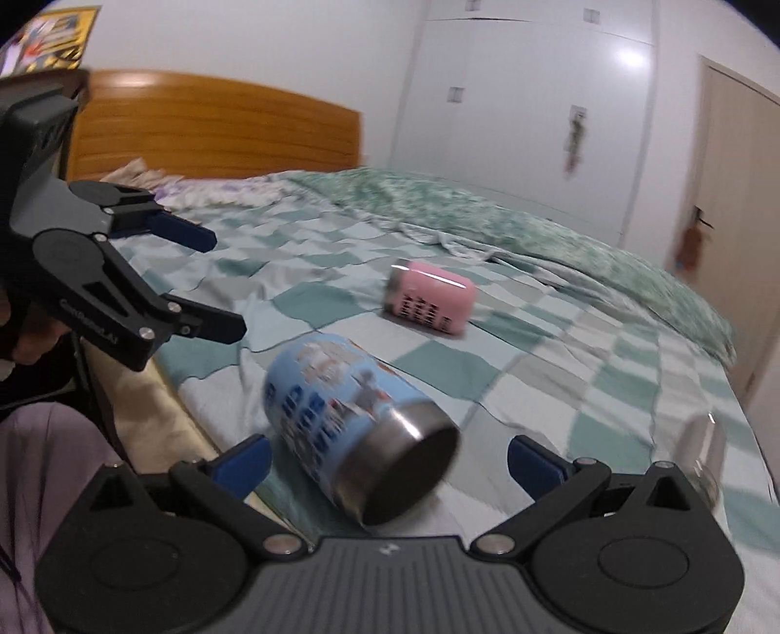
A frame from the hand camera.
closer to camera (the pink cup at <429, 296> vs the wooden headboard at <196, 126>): pink cup
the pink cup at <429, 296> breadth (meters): 0.078
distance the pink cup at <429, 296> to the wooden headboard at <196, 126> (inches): 58.5
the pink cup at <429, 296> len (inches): 4.5
